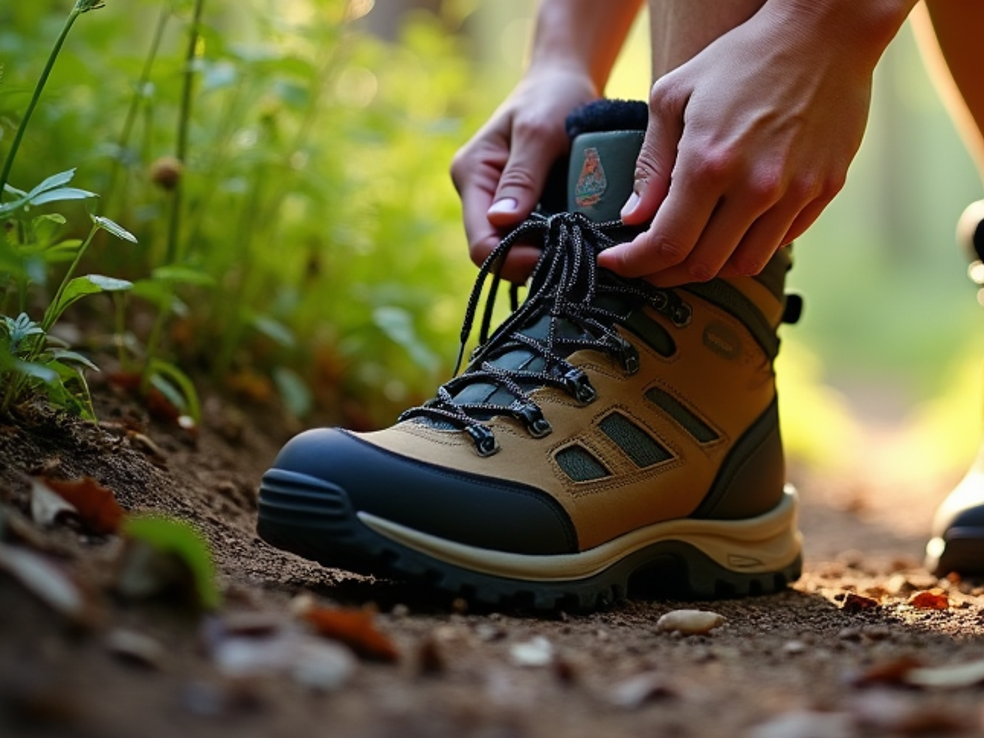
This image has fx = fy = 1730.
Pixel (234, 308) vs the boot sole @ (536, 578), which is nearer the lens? The boot sole @ (536, 578) is nearer.
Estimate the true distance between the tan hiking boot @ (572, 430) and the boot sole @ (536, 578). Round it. approx 8 cm
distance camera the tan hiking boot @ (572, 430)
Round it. It's roughly 90 cm from the lens.
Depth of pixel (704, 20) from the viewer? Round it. 92 cm.
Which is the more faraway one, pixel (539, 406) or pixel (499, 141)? Pixel (499, 141), it's more distant.
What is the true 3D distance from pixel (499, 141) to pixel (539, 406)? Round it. That's roughly 22 cm.
